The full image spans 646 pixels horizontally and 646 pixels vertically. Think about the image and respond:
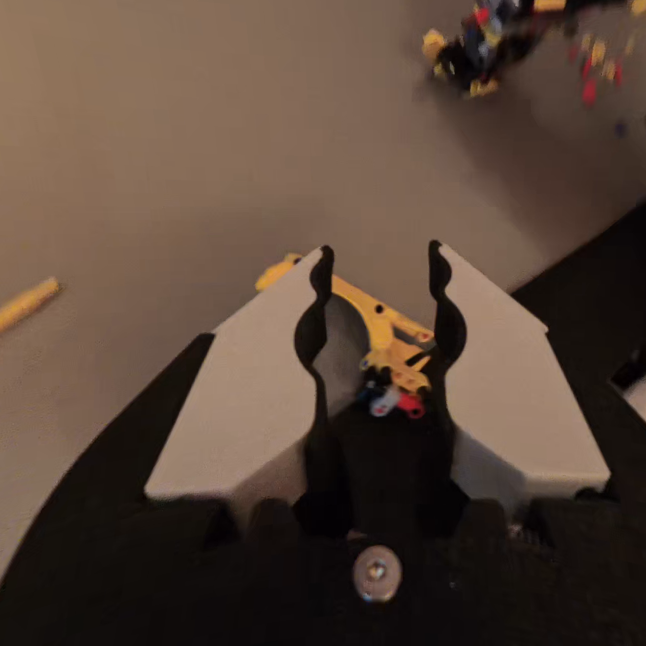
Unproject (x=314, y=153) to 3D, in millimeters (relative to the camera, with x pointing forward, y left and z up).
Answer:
(224, 4, 94)

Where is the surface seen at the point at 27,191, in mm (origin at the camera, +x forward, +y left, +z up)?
(174, 111, 52)

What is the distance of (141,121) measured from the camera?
190 millimetres

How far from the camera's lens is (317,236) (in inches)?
8.77

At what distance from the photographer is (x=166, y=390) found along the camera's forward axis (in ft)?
0.282

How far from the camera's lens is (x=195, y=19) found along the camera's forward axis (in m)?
0.200

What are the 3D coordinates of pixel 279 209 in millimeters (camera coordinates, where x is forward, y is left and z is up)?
(214, 21, 59)

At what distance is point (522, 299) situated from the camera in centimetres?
27.0

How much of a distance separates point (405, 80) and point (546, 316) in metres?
0.186

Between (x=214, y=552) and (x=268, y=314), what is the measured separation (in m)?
0.055

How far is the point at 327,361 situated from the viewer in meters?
0.222

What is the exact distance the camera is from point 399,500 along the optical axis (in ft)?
0.695

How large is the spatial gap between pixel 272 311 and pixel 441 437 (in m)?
0.158

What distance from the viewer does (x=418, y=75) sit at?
25.6 cm

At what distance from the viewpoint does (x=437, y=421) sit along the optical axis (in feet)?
0.734
